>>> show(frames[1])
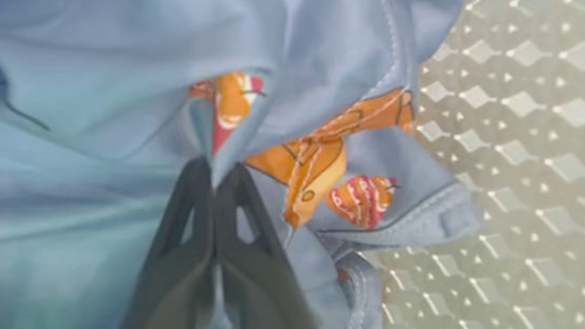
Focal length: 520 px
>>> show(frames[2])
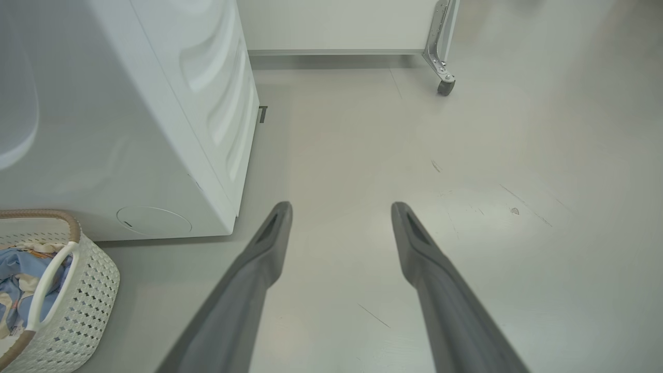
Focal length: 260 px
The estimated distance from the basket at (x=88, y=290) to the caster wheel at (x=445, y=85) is 96.6 cm.
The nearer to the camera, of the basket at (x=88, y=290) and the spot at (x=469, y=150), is the basket at (x=88, y=290).
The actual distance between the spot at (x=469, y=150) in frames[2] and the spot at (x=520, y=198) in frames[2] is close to 17.1 cm.
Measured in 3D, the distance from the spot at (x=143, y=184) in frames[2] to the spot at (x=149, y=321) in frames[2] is 22.8 cm.
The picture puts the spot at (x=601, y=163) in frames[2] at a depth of 61.9 cm.
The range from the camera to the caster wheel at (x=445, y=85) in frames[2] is 78.4 cm.
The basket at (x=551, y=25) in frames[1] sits 12.0 cm from the camera.
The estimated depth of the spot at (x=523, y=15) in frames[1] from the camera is 12.6 cm.
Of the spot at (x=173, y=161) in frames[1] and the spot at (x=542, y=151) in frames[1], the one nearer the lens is the spot at (x=173, y=161) in frames[1].
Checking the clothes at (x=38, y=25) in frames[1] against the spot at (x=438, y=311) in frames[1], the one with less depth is the clothes at (x=38, y=25) in frames[1].
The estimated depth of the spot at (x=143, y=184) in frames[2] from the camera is 33.3 cm.
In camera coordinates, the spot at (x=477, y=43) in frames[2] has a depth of 110.2 cm.
